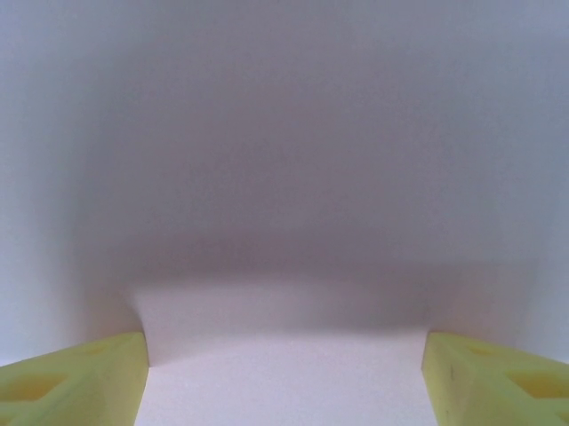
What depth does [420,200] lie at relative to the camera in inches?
3.09

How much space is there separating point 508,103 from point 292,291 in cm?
6.3

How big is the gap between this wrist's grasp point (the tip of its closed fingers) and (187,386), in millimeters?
30

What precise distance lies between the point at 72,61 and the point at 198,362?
3.03 inches

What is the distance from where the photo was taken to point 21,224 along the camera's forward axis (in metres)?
0.08

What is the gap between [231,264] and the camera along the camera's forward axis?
8.4cm

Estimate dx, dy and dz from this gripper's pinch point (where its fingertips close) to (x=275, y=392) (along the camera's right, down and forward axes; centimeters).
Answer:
(-0.3, 1.4, 0.4)

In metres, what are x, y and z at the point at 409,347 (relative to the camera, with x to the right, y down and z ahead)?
(0.033, 0.035, 0.092)

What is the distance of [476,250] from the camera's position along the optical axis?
3.25 inches

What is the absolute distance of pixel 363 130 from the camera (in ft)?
0.24

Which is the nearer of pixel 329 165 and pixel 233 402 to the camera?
pixel 329 165

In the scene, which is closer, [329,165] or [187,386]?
[329,165]

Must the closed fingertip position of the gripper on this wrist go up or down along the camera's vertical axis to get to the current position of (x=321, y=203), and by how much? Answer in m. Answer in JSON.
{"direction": "up", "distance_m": 0.038}

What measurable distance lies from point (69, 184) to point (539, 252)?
0.362 feet

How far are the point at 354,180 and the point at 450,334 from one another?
47mm

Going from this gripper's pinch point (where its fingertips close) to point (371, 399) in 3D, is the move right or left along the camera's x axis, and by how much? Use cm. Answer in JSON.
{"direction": "right", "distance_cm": 2.4}

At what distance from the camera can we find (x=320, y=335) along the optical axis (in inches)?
3.56

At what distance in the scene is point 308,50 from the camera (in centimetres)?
6.9

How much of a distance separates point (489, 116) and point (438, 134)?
0.01 meters

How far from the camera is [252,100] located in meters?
0.07

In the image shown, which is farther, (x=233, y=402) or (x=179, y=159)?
(x=233, y=402)

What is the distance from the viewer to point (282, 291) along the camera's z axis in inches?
3.40

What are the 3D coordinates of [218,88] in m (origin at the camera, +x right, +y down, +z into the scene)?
(-0.014, -0.026, 0.071)

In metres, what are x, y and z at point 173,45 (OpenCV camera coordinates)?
(-0.022, -0.034, 0.068)
